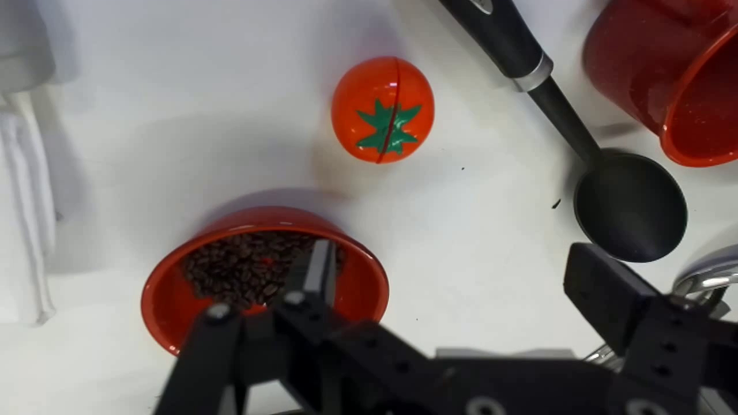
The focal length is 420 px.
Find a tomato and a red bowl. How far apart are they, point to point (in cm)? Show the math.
Tomato: at (383, 108), depth ≈ 21.8 cm
Red bowl: at (173, 307), depth ≈ 31.4 cm
Difference in the image plane ≈ 19.7 cm
Depth difference = 31.4 - 21.8 = 9.6 cm
Total distance = √(difference in the image plane² + depth difference²) = √(19.7² + 9.6²) = 21.9 cm
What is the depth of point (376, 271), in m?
0.286
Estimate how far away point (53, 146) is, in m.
0.245
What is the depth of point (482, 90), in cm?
27.1
